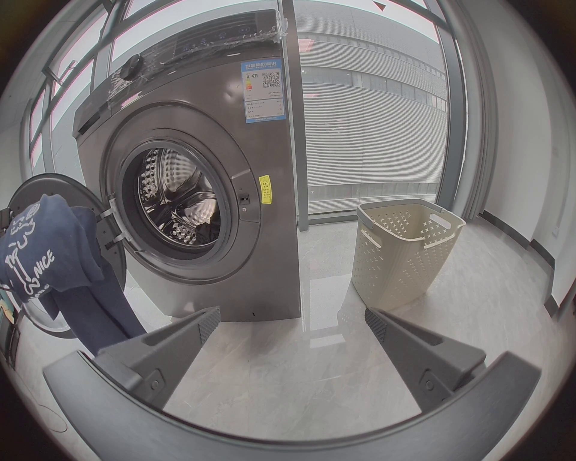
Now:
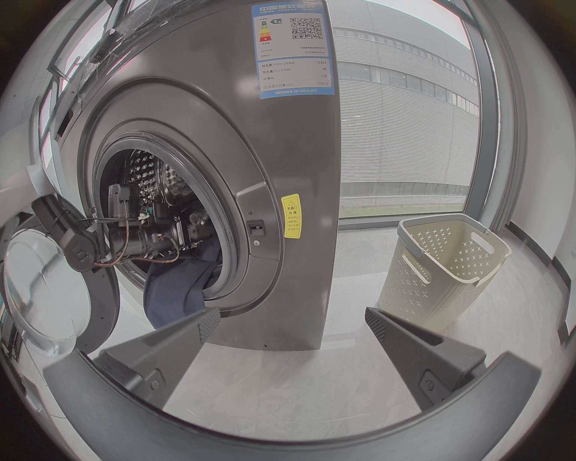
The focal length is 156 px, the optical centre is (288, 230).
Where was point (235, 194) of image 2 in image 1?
[230, 177]
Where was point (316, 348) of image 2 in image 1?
[298, 316]
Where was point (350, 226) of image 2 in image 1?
[327, 219]
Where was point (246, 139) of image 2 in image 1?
[238, 144]
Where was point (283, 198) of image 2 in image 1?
[259, 177]
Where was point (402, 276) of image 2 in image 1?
[364, 248]
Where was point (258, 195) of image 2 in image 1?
[245, 177]
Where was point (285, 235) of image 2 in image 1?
[262, 201]
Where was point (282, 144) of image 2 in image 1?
[258, 146]
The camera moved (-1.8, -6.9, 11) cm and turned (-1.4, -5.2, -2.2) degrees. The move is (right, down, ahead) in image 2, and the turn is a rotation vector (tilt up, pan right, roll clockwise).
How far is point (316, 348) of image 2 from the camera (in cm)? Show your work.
Same point in image 1: (298, 316)
Lens distortion: too large to triangulate
Estimated depth ≈ 41.3 cm
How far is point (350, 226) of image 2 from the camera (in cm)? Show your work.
Same point in image 1: (327, 219)
Lens distortion: small
With the camera's turn undone = (327, 219) rotated by (1.4, 5.2, 2.2) degrees = (343, 217)
Parallax in y = 217 − 226 = -9 px, too small to triangulate
Estimated depth ≈ 102.3 cm
